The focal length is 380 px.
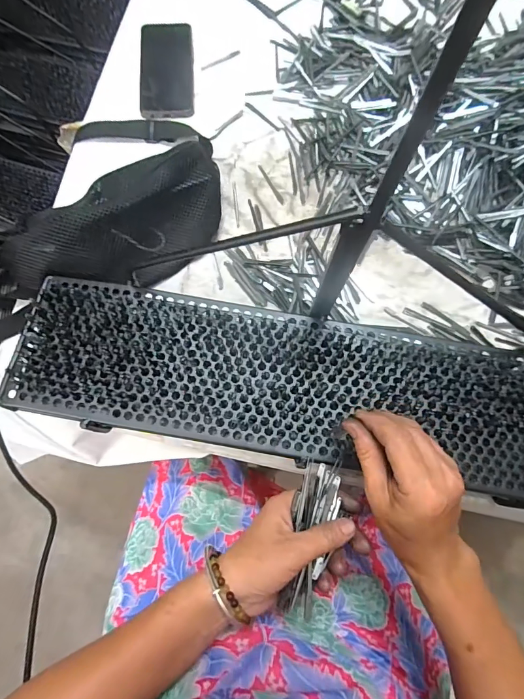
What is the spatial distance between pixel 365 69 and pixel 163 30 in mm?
311

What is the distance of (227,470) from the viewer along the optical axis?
49.3cm

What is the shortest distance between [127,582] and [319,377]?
0.311 metres

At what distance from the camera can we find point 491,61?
526 millimetres

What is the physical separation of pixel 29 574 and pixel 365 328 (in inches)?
40.85

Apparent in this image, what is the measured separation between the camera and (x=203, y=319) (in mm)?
390

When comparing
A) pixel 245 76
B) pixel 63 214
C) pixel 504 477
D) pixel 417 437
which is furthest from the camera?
pixel 245 76

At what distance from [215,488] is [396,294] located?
331 millimetres

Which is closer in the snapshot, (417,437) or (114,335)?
(417,437)

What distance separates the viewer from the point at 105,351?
37.8 cm

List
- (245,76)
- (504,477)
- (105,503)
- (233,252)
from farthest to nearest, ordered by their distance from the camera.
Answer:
(105,503) > (245,76) > (233,252) > (504,477)

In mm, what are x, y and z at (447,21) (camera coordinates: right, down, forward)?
(287, -508, 596)

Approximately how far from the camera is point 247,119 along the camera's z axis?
1.801ft

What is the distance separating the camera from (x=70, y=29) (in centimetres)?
81.6

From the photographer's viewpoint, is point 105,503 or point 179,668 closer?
point 179,668

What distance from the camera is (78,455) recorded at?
46.3 cm

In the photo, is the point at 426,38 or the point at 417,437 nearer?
the point at 417,437

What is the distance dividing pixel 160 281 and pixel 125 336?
0.356 feet

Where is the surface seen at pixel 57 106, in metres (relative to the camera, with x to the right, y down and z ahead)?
(-0.407, -0.484, 0.764)

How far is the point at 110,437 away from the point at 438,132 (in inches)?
23.69

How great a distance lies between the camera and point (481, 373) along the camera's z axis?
1.255 ft

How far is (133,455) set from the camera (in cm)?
49.7

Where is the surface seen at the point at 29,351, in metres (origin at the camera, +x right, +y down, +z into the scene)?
(-0.229, 0.002, 0.379)
